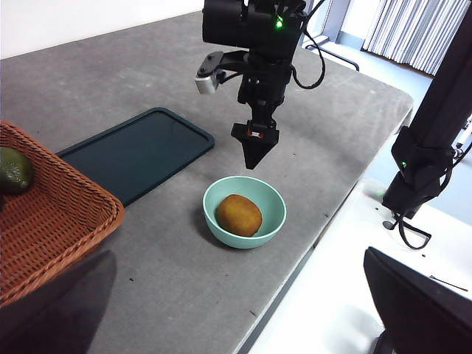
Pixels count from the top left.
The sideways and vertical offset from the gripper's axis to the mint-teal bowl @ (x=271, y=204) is 44 millimeters to the right and 145 millimeters down.
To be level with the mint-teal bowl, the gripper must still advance 355 millimeters.
